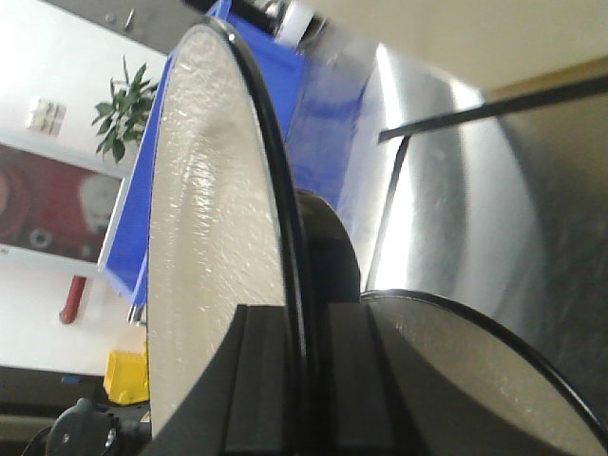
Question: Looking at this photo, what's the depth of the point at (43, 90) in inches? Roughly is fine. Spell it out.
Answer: one hundred one inches

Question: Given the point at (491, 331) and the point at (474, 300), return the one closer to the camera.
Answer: the point at (491, 331)

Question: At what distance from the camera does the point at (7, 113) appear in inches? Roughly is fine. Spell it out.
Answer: ninety-eight inches

